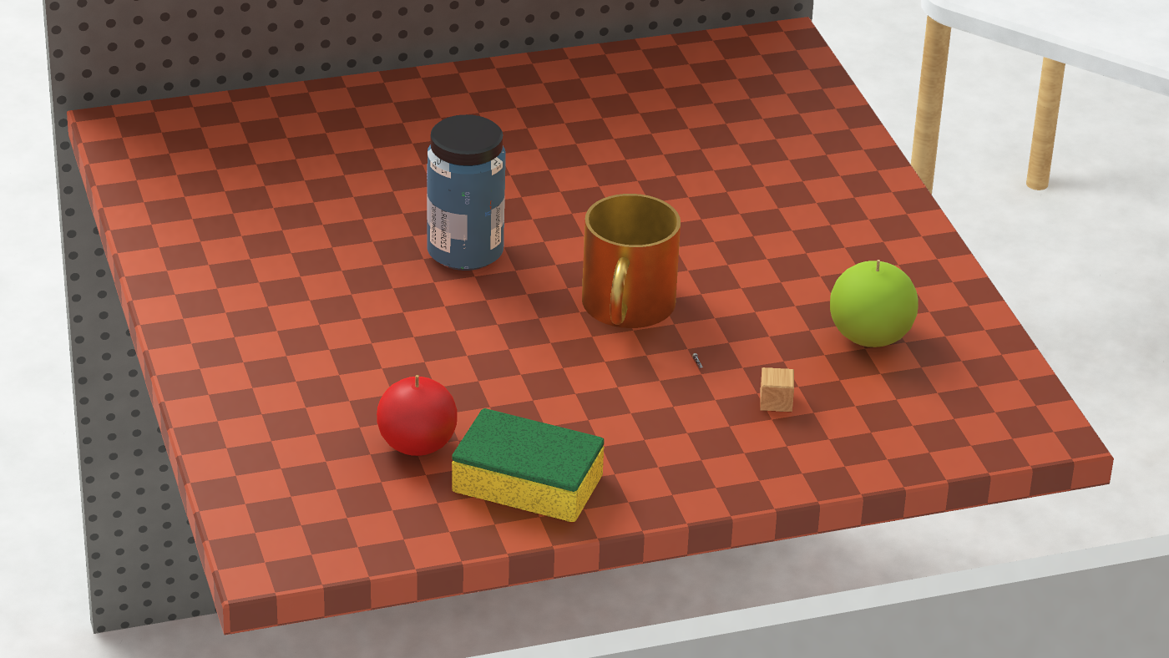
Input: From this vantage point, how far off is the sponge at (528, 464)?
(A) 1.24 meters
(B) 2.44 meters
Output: B
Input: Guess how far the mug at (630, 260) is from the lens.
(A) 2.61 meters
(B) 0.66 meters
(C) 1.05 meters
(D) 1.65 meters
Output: A
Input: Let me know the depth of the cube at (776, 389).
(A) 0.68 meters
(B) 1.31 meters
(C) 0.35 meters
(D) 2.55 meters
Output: D
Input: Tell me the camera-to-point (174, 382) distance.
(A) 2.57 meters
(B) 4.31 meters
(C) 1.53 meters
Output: A
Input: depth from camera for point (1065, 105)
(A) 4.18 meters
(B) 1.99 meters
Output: A
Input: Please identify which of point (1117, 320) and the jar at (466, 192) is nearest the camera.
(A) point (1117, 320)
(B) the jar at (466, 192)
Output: B
